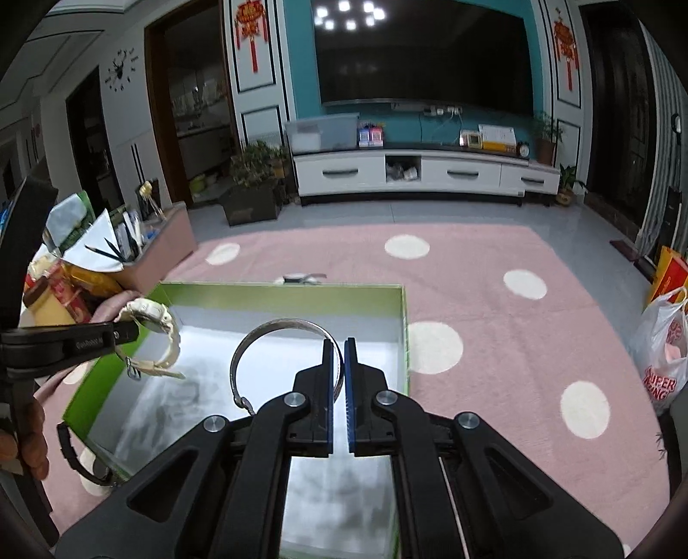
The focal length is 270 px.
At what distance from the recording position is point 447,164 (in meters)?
1.541

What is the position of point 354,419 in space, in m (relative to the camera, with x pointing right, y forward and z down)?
(0.005, 0.074, 0.043)

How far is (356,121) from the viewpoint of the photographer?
1.448 metres

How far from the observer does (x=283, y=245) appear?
1.470 ft

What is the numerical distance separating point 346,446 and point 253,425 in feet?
0.471

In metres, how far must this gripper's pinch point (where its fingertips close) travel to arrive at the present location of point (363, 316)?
0.112

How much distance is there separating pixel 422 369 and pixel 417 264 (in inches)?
7.01

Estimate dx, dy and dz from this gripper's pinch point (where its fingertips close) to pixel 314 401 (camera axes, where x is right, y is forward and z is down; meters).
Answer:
(-0.010, -0.048, 0.004)

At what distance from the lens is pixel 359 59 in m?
1.381

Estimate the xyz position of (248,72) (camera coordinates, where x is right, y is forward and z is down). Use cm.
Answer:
(-70.2, 147.2, -157.5)

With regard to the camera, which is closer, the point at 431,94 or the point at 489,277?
the point at 489,277

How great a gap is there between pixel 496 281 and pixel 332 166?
153.1cm

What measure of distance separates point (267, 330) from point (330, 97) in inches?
76.92

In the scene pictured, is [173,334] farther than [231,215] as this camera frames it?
No

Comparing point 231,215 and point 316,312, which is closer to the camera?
point 316,312

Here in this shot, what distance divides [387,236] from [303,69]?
182.6 cm

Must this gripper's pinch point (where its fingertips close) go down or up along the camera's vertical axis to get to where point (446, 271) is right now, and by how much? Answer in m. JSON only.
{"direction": "up", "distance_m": 0.047}

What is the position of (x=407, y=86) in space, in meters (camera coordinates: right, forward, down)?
(0.473, 1.463, -1.360)

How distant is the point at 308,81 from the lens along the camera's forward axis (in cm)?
153.8

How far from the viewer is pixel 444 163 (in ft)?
5.050

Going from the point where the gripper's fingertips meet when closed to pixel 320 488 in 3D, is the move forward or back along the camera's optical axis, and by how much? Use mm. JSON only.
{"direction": "forward", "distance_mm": 19}

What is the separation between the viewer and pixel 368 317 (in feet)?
0.784

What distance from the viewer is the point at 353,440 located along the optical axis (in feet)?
0.218

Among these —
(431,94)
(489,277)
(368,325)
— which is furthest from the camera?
(431,94)

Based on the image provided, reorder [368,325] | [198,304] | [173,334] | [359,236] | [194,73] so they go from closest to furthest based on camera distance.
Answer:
[173,334] → [368,325] → [198,304] → [359,236] → [194,73]

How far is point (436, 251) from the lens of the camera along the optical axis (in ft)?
1.293

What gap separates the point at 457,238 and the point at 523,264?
0.411 ft
